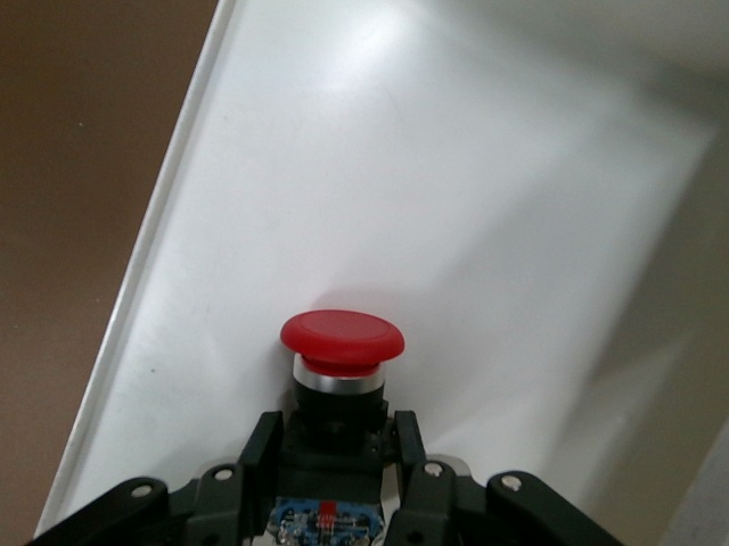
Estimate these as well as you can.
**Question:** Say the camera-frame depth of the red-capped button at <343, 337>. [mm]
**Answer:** 135

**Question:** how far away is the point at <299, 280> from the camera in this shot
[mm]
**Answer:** 157

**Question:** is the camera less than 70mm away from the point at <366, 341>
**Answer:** No.

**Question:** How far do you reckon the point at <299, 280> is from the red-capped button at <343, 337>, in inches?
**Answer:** 1.3

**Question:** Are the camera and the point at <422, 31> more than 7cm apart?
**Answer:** Yes.

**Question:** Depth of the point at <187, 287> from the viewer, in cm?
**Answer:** 15.4

